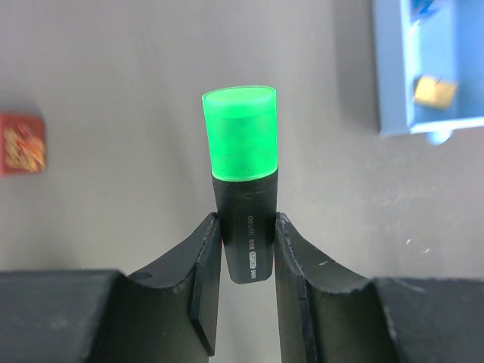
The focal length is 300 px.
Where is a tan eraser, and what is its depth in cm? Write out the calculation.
Pixel: (435, 91)
Opposite edges: (429, 106), (437, 79)
Apparent span = sqrt((437 - 429)^2 + (106 - 79)^2) = 28 px
Actual span: about 2.4 cm
Depth = focal length * actual span / apparent span = 300 * 2.4 / 28 = 25.7 cm
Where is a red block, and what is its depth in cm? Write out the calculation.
Pixel: (20, 143)
Opposite edges: (23, 114), (23, 173)
Apparent span = 173 - 114 = 59 px
Actual span: about 5.6 cm
Depth = focal length * actual span / apparent span = 300 * 5.6 / 59 = 28.5 cm
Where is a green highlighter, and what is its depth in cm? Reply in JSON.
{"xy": [240, 150], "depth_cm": 10.9}
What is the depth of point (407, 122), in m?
0.218
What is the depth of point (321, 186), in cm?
29.5
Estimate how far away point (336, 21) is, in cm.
27.6
